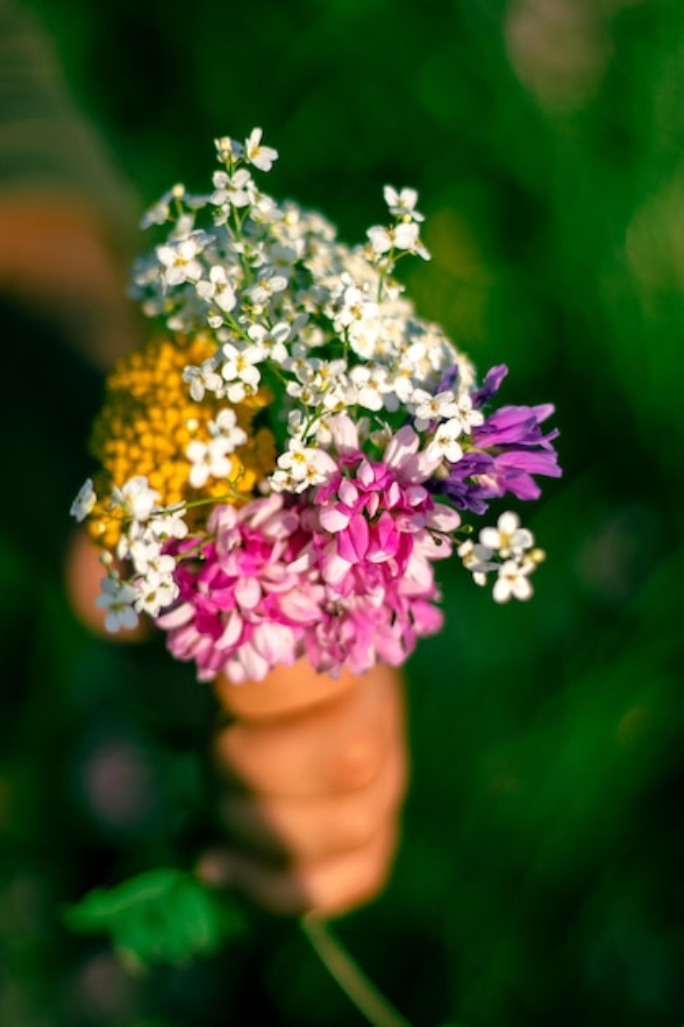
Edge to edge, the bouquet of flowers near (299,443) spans 0.108 meters.
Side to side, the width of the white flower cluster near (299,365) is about 0.088 meters.
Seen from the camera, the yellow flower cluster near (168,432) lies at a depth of 0.346 meters.
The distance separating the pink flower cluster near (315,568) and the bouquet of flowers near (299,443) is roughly 0.032 meters.
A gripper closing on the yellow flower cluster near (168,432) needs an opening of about 0.044 meters.
